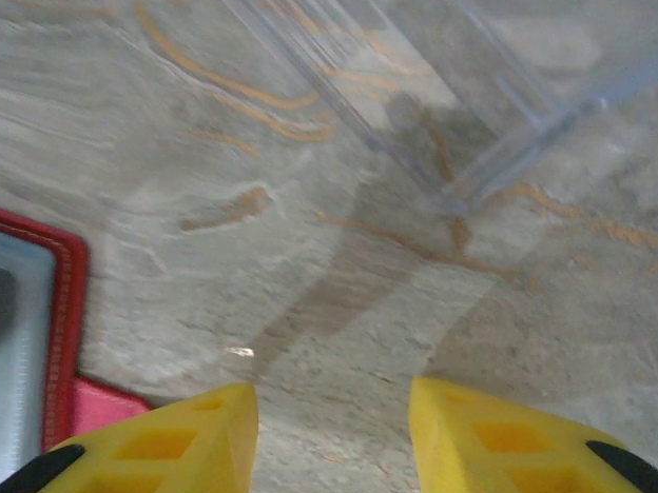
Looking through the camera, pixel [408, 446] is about 9.7 cm away.
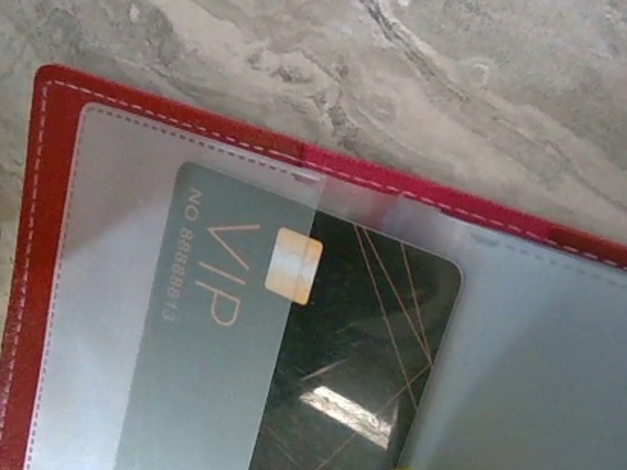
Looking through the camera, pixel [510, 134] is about 9.2 cm away.
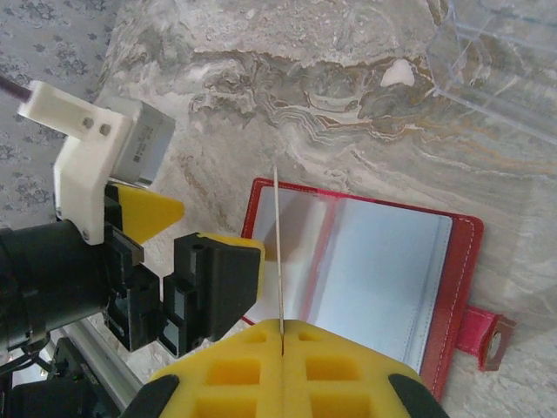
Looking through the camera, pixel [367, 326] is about 19.0 cm away.
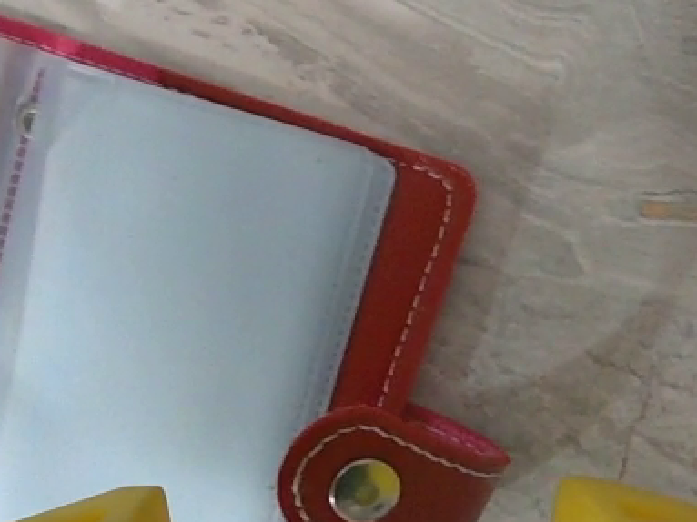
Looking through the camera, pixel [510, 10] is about 11.3 cm away.
